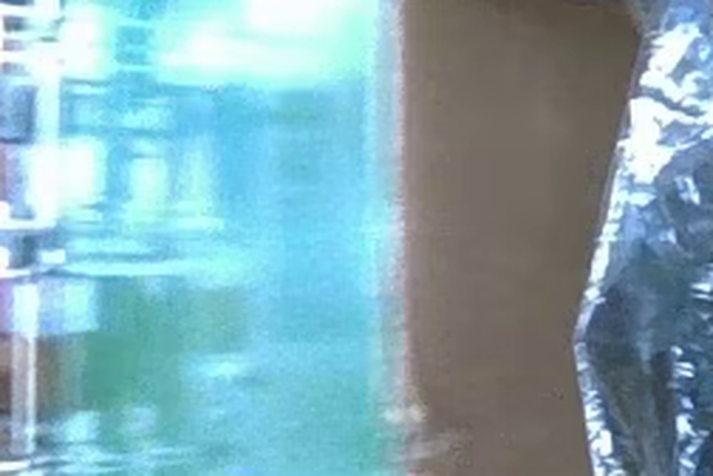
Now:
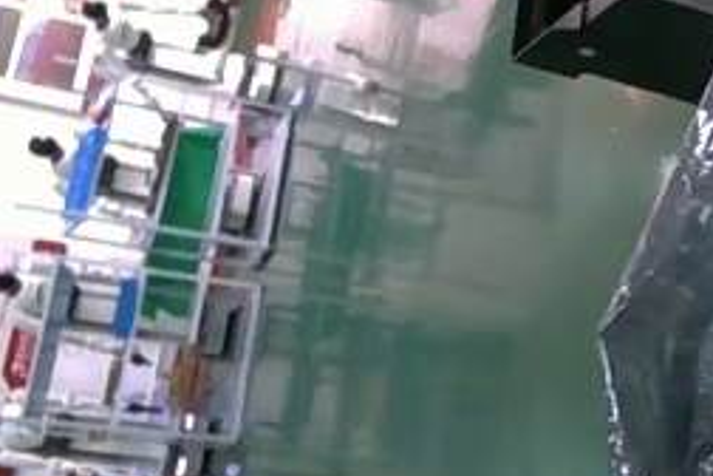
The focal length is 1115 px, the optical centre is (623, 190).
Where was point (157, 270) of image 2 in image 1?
out of view
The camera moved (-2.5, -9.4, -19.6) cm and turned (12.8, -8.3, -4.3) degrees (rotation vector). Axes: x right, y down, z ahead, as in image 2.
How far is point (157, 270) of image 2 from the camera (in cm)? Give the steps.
Same point in image 1: out of view, so can't triangulate
Estimated depth ≈ 654.8 cm
